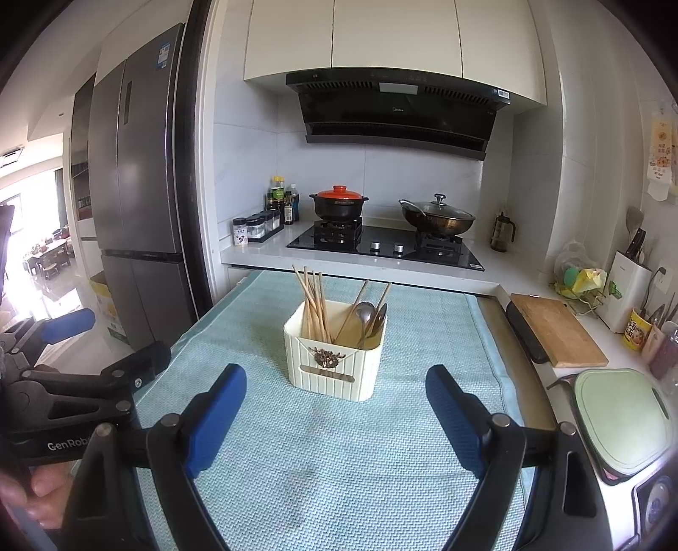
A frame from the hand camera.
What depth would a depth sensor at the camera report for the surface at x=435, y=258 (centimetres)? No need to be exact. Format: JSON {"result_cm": 90}
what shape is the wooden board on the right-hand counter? Flat and rectangular
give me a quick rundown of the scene It's a kitchen with a table covered in a light blue cloth, and a cream box of chopsticks and spoons sits on it. Behind it is a counter with a black stove holding two pots under a range hood, and a tall grey fridge stands on the left. Dark gripper arms with blue pads show along the bottom and left edges.
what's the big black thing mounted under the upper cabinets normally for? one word Ventilation
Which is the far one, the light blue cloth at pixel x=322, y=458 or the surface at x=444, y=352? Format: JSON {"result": "surface at x=444, y=352"}
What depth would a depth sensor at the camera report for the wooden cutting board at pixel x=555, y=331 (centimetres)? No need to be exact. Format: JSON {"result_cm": 46}
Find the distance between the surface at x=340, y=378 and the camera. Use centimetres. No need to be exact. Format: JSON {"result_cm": 41}
